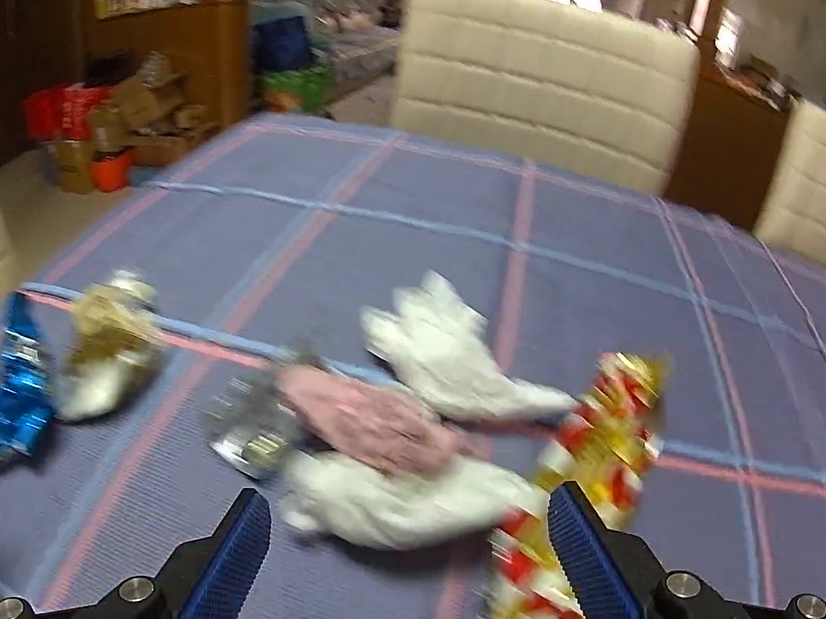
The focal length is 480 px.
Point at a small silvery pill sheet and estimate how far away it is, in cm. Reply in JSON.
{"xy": [253, 434], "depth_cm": 20.0}
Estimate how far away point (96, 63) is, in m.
1.637
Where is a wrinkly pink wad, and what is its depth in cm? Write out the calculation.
Position in the image: (370, 416)
Edge pixels: (355, 459), (387, 388)
Size in pixels = sqrt((387 - 355)^2 + (459 - 388)^2) = 78 px
Real size: about 2.8 cm
Distance from the camera = focal length * real size / size in pixels = 480 * 2.8 / 78 = 17.2 cm
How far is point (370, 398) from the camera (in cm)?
17.7
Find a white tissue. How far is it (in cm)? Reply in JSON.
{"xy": [409, 506], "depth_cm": 15.8}
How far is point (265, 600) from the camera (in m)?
0.157
